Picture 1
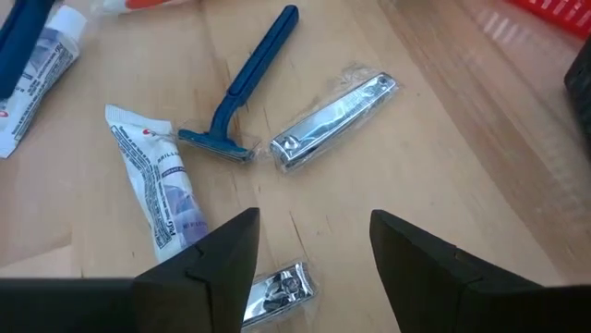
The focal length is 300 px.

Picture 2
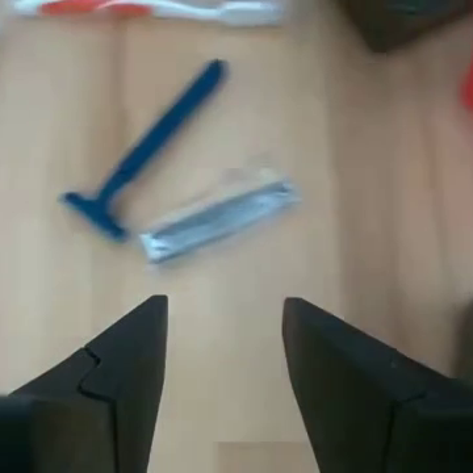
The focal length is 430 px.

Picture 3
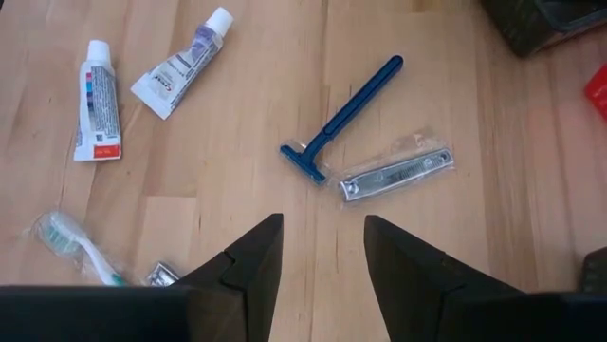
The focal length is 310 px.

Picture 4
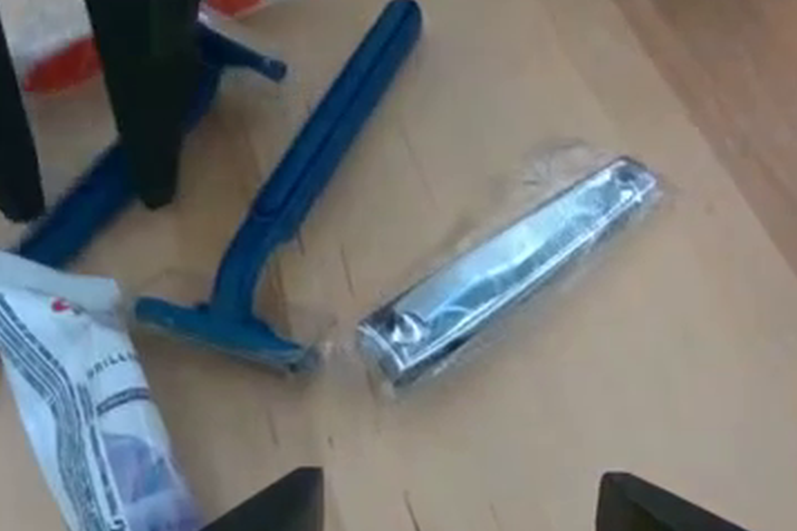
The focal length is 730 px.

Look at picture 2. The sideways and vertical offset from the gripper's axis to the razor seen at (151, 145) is 32 mm left and 24 mm up.
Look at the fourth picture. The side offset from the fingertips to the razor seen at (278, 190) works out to 39 mm left.
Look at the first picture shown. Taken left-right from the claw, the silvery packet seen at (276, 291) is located 17 mm left.
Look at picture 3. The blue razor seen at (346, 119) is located 121 mm from the end effector's fingertips.
